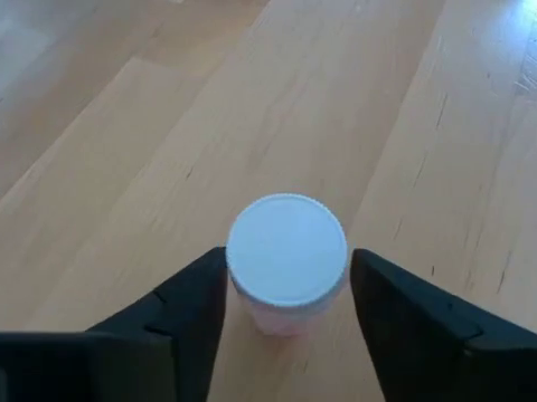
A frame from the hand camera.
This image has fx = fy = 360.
Camera-to-white cap range? Give it in inches. Use a full sentence.

The depth of the white cap is 3.1 in.

Find the gripper displacement, left-right and up-down in the camera view, that aligns it with the white cap. Give it in inches. Use a full sentence.

In its own frame, the gripper should go toward the white cap by 0.2 in left and 0.7 in up.

